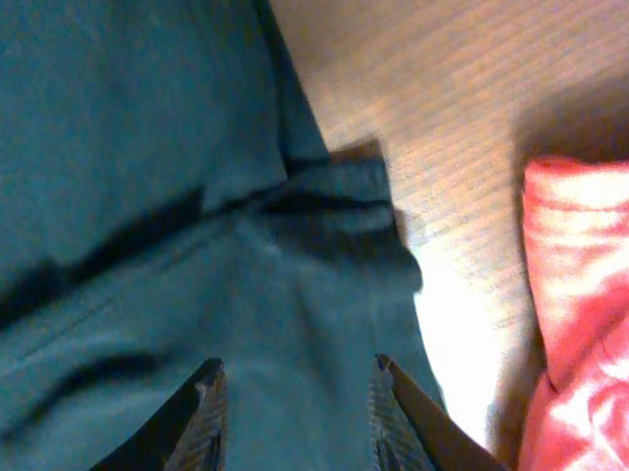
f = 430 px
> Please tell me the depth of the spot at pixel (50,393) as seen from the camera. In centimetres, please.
about 18.6 centimetres
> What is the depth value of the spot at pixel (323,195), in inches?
about 6.1 inches
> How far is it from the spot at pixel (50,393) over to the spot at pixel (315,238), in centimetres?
about 14.0 centimetres
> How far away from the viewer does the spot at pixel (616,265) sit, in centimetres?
about 13.1 centimetres
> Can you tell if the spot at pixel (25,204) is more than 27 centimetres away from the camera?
no
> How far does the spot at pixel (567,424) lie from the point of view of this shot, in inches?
about 6.1 inches
